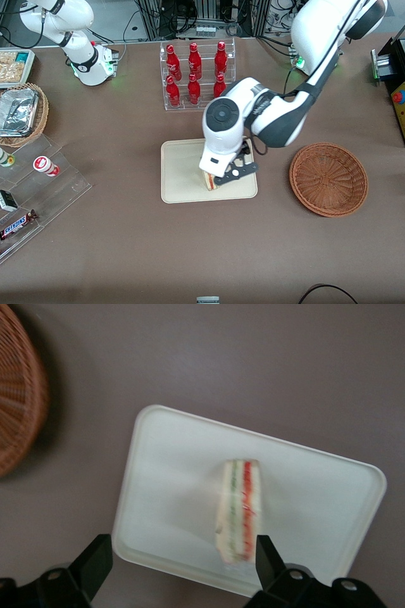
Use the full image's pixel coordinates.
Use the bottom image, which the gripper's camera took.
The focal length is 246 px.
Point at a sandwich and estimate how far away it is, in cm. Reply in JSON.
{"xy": [239, 510], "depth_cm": 34.5}
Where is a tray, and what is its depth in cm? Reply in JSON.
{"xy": [170, 475], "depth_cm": 38.7}
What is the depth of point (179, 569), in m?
0.417
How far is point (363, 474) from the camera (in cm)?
36.2
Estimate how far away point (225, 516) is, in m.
0.358
